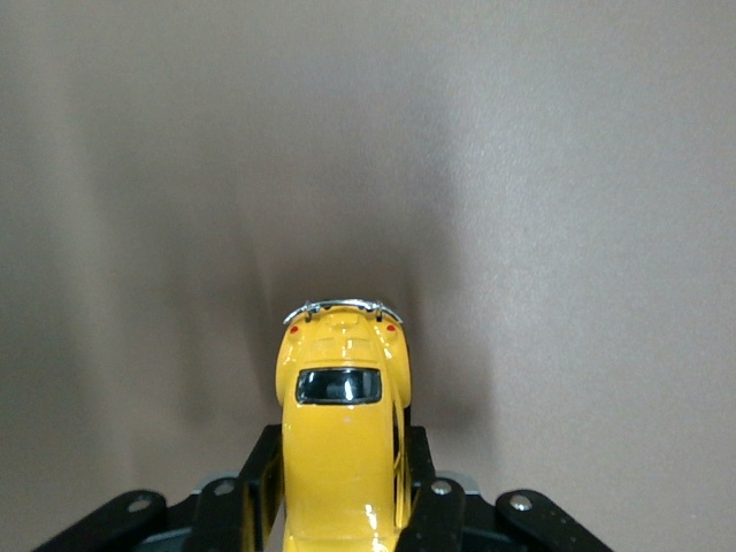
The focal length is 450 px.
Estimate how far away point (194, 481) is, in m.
0.173
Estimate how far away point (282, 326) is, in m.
0.162
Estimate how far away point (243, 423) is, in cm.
16.8
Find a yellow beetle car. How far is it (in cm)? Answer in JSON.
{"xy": [343, 378], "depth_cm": 13.2}
